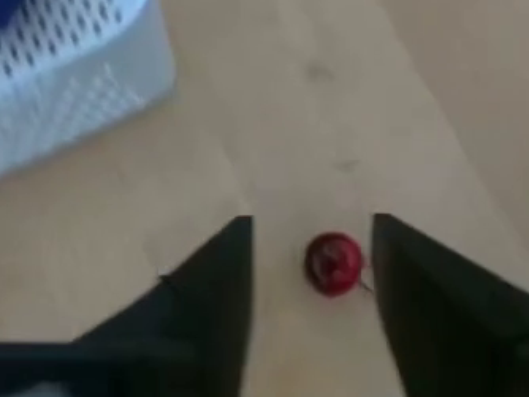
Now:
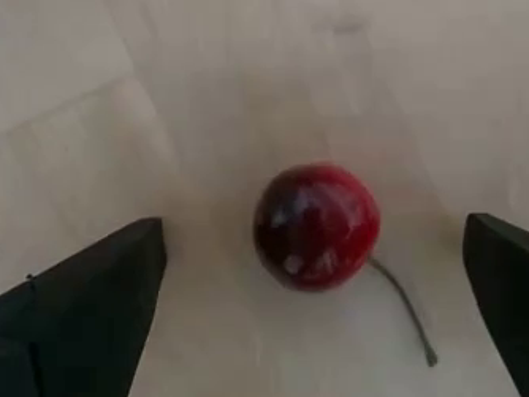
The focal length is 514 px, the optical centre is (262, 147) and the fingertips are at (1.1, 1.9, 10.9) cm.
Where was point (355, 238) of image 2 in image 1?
[351, 265]
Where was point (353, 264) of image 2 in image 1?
[352, 281]
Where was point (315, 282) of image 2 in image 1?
[333, 289]
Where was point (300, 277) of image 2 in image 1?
[326, 288]
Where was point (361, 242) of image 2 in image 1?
[355, 268]
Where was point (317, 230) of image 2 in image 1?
[333, 262]
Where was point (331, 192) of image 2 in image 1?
[340, 244]
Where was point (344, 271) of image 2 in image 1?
[348, 284]
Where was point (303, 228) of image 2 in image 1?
[326, 262]
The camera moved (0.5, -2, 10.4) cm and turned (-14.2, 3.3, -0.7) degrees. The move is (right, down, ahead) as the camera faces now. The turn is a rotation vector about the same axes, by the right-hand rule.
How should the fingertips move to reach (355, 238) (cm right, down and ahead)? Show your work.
In image 1: (351, 265)
Lens distortion: small
Without the rotation = (351, 265) rotated by (14.2, -3.3, 0.7) degrees = (318, 136)
Parallax in y = 136 − 238 = -102 px
Pixels from centre = 136 − 147 = -11 px
Depth = (focal length × move down − pixels from centre × move ahead) / parallax = (514 × (-2) − (-11) × 10.4) / (-102) = (-1028 − (-114.4)) / (-102) = -913.6 / (-102) = 9.0 cm
Right of the camera = (x − centre x) × depth / focal length = (355 − 262) × 9.0 / 514 = 1.6 cm
Down from the camera = (y − centre y) × depth / focal length = (238 − 147) × 9.0 / 514 = 1.6 cm
From the fingertips = (right, down, depth) − fingertips = (1.6, 1.6, 9.0) − (1.1, 1.9, 10.9) = (0.5, -0.3, -1.9) cm
Between the fingers? yes
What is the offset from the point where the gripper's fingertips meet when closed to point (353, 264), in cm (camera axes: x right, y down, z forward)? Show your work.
In image 1: (352, 281)
Lens distortion: small
Without the rotation = (352, 281) rotated by (14.2, -3.3, 0.7) degrees = (318, 151)
Parallax in y = 151 − 264 = -113 px
Pixels from centre = 151 − 147 = 4 px
Depth = (focal length × move down − pixels from centre × move ahead) / parallax = (514 × (-2) − 4 × 10.4) / (-113) = (-1028 − 41.6) / (-113) = -1069.6 / (-113) = 9.5 cm
Right of the camera = (x − centre x) × depth / focal length = (353 − 262) × 9.5 / 514 = 1.7 cm
Down from the camera = (y − centre y) × depth / focal length = (264 − 147) × 9.5 / 514 = 2.2 cm
From the fingertips = (right, down, depth) − fingertips = (1.7, 2.2, 9.5) − (1.1, 1.9, 10.9) = (0.6, 0.3, -1.4) cm
Between the fingers? yes
